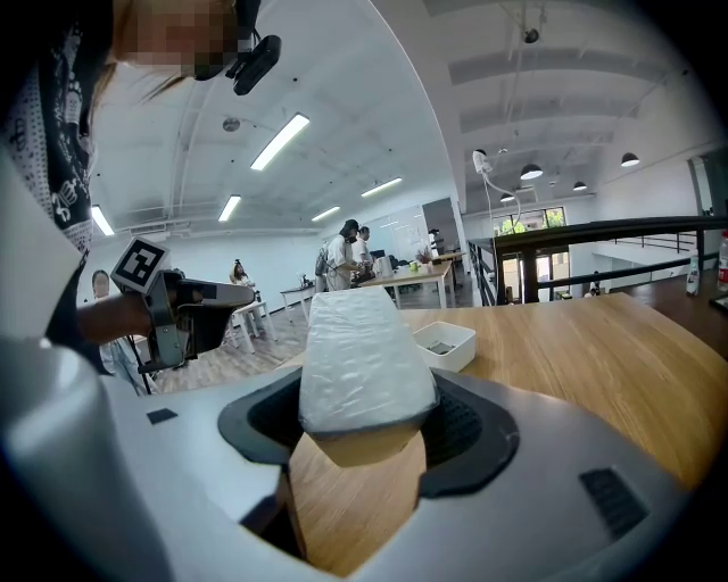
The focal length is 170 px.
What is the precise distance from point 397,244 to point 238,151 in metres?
4.672

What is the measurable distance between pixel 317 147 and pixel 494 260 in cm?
409.8

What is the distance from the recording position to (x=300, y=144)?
284.4cm

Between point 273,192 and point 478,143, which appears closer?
point 478,143

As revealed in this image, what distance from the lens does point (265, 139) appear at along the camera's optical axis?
2.316 metres

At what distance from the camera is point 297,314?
4.465m

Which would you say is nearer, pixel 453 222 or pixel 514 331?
pixel 514 331

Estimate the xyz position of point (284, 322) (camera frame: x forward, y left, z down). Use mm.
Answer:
(3966, 1985, 869)

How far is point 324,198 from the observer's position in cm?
560.0

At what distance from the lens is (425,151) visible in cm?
378.7

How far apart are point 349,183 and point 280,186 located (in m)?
2.116

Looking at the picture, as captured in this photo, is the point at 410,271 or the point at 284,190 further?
the point at 284,190

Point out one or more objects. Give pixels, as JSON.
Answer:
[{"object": "tissue pack", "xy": [362, 357]}]

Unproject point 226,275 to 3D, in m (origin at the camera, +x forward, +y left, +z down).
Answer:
(4.172, 3.993, -0.328)

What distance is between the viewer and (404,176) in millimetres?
4654

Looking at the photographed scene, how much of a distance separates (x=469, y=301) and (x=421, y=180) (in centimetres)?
389.6

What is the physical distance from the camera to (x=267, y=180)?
3654mm

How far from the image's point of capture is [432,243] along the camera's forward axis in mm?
4648
